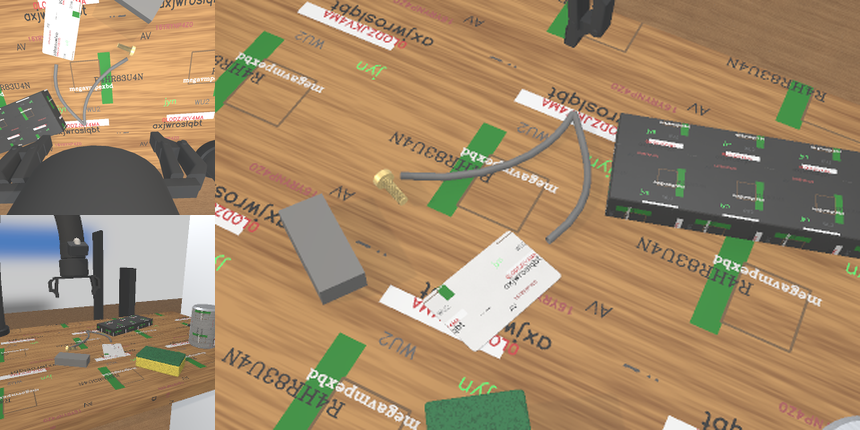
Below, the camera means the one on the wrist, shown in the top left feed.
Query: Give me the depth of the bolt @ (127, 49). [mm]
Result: roughly 212 mm
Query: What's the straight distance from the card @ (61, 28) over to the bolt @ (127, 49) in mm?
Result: roughly 112 mm
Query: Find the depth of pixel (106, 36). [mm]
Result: roughly 217 mm
